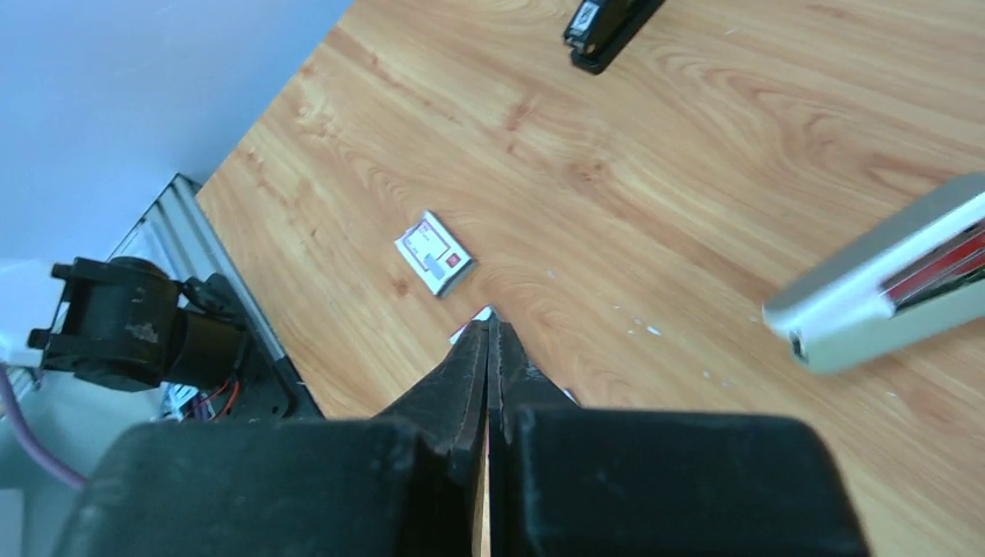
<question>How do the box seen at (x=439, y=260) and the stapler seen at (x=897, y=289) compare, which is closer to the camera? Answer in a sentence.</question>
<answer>Between the box seen at (x=439, y=260) and the stapler seen at (x=897, y=289), the lens is nearest to the stapler.</answer>
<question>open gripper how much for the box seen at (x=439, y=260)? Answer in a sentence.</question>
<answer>The true width of the box seen at (x=439, y=260) is 3.8 centimeters.</answer>
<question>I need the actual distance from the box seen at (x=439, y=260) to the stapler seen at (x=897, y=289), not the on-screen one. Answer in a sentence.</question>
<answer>The segment joining the box seen at (x=439, y=260) and the stapler seen at (x=897, y=289) has a length of 27.0 centimeters.</answer>
